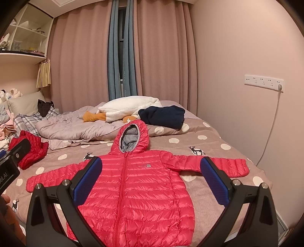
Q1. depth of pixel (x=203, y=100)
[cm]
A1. 143.6 centimetres

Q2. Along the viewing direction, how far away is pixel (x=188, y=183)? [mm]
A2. 386 millimetres

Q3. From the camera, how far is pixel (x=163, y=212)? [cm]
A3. 25.9 centimetres

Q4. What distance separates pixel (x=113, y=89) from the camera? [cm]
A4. 138.2 centimetres

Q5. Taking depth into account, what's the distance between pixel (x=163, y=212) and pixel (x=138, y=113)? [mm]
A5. 664 millimetres

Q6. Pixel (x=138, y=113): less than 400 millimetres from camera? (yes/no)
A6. no

